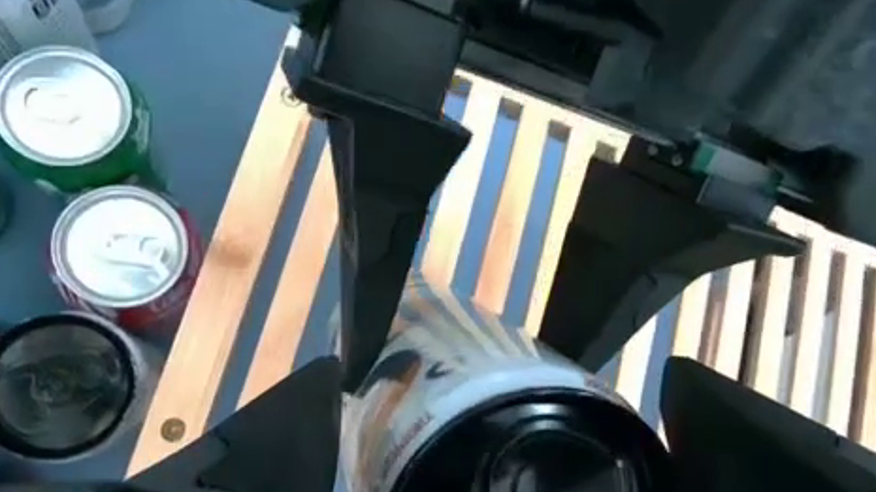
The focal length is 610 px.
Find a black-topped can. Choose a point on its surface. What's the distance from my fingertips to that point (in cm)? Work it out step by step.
Where the fingertips would meet: at (510, 385), depth ~ 10.9 cm
Black-topped can: at (64, 374), depth ~ 22.6 cm
Forward = object depth - fingertip depth = 22.6 - 10.9 = 11.7 cm
Right of the fingertips ~ -15.6 cm
Down from the fingertips ~ 1.6 cm
Straight-line distance = sqrt(forward**2 + right**2 + down**2) = sqrt(11.7**2 + (-15.6)**2 + 1.6**2) = 19.6 cm
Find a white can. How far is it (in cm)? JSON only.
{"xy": [16, 16], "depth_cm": 25.0}
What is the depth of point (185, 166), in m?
0.386
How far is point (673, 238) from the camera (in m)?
0.148
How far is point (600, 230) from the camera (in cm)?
16.9
